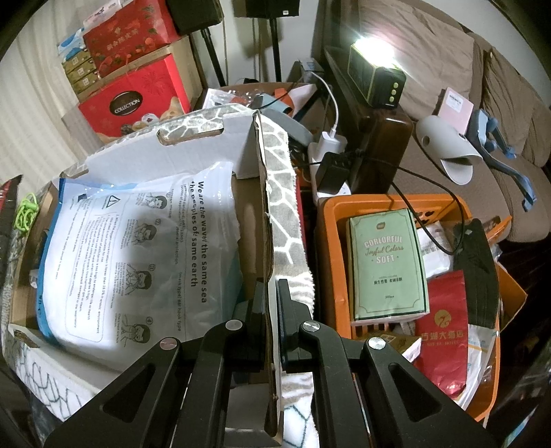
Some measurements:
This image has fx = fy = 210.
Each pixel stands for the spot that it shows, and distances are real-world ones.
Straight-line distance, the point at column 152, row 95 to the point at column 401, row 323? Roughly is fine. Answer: ~73 cm
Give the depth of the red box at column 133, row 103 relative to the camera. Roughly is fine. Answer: Its depth is about 44 cm.
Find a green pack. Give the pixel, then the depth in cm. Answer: column 387, row 265, 20 cm
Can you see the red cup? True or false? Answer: false
